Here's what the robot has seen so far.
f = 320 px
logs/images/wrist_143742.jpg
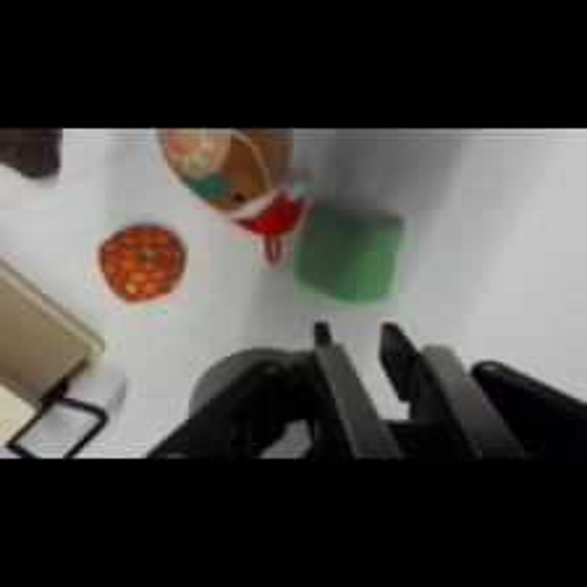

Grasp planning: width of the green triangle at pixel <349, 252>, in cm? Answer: 9.1 cm.
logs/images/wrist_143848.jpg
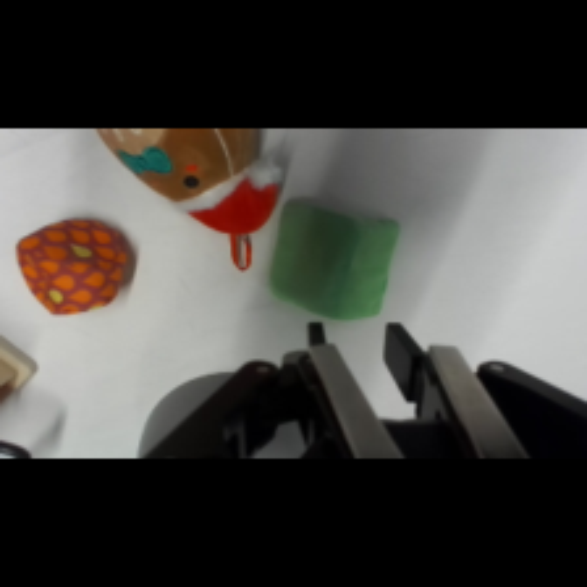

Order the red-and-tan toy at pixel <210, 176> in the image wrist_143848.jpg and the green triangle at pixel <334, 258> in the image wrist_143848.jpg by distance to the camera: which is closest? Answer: The red-and-tan toy.
